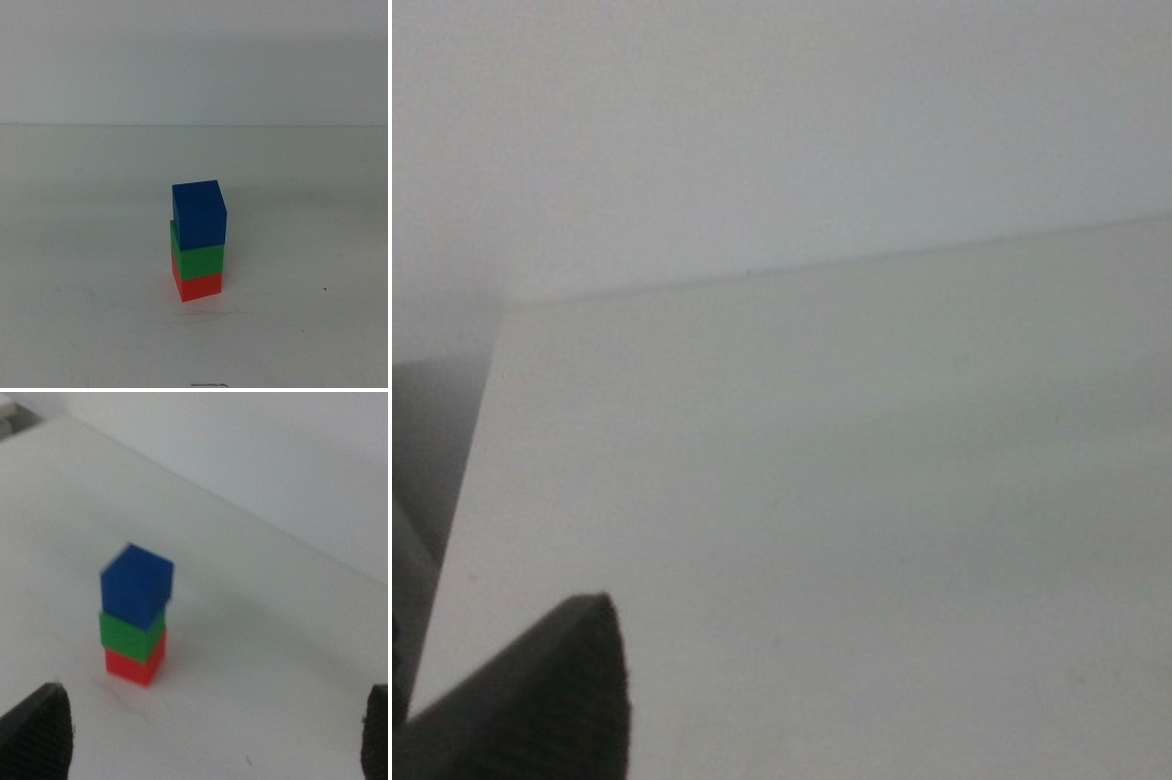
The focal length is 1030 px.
Along the camera's viewing axis, pixel x=729, y=684 is 50 cm out.
Between pixel x=498, y=762 and pixel x=960, y=230, the lens is nearest to pixel x=498, y=762.
Looking at pixel x=1117, y=703 and pixel x=511, y=67, what sits nearer the lens is pixel x=1117, y=703.
